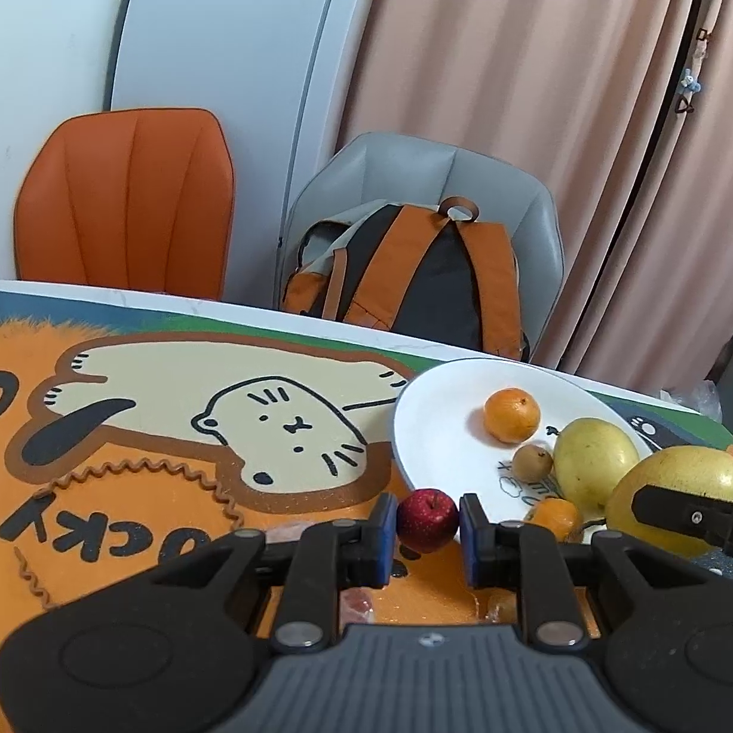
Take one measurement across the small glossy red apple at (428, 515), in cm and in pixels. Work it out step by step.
Real size ~ 2.1 cm
Opposite edges: (428, 488), (428, 552)
Apparent size = 552 - 488 = 64 px
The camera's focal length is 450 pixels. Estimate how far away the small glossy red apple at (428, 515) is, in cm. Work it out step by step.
Distance from the camera = focal length * real size / apparent size = 450 * 2.1 / 64 = 14.8 cm
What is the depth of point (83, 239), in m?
0.67
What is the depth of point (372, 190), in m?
0.72
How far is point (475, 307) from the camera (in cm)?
65.6
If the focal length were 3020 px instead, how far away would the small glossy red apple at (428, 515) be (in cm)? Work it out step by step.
Distance from the camera = focal length * real size / apparent size = 3020 * 2.1 / 64 = 99.1 cm
